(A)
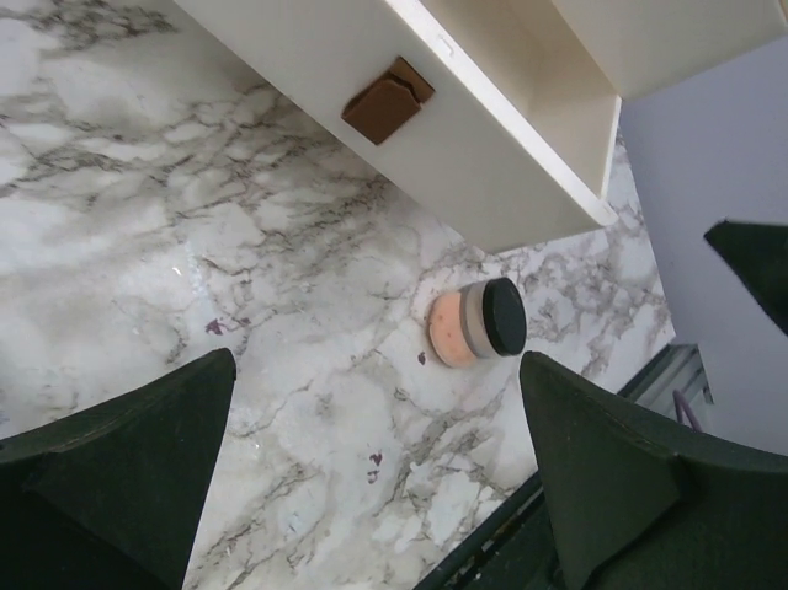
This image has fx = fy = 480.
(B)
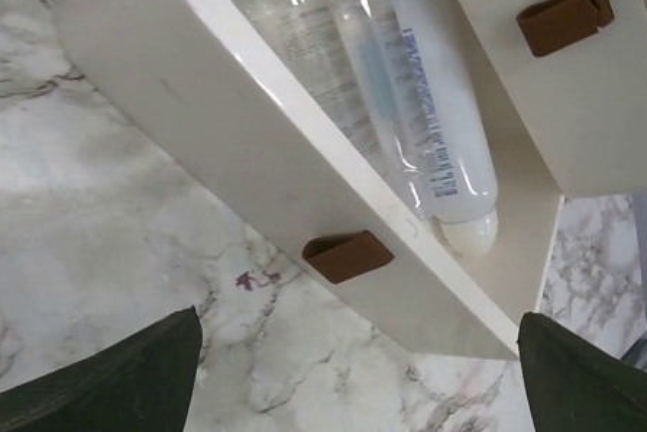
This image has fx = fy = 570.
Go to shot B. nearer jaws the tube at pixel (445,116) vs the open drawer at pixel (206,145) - The open drawer
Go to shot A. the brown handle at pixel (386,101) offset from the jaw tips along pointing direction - 4.2 inches
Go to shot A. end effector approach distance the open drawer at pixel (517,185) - 4.4 inches
